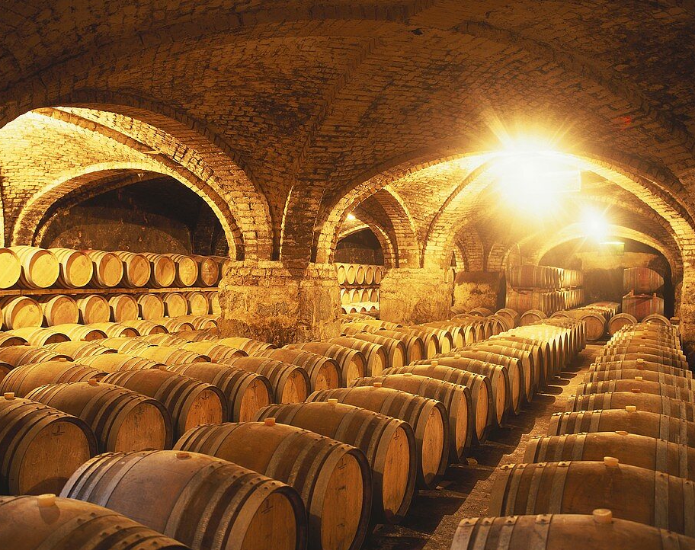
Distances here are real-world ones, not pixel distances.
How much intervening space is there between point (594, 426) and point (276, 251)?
20.0 ft

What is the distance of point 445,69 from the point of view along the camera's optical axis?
19.8 ft

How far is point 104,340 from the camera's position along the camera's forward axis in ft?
22.0

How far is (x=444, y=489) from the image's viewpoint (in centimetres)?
413

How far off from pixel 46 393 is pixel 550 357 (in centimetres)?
690

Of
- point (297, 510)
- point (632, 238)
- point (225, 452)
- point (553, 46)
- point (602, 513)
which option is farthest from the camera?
point (632, 238)

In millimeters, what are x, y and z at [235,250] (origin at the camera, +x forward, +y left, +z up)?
(9186, 1887, 415)

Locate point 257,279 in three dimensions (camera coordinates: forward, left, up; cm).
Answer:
(875, 144, -7)

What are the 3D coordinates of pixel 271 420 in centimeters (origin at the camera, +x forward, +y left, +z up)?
(296, 41, -78)

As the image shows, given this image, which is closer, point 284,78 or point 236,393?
point 236,393

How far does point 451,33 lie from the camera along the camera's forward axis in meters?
5.23

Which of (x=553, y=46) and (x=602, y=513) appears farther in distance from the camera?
(x=553, y=46)

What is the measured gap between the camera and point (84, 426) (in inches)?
117

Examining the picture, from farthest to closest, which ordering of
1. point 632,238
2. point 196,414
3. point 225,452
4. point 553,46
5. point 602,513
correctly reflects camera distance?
point 632,238
point 553,46
point 196,414
point 225,452
point 602,513

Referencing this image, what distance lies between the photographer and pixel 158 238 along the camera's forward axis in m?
13.5

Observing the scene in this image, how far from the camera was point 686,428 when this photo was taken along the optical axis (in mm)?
3290

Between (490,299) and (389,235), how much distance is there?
5364 millimetres

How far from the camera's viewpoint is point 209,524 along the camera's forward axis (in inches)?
79.6

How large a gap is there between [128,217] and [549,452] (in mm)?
11881

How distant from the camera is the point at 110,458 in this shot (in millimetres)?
2436

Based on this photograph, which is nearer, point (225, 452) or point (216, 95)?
point (225, 452)

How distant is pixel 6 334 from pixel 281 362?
386cm

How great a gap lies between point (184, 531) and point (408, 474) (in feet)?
5.71
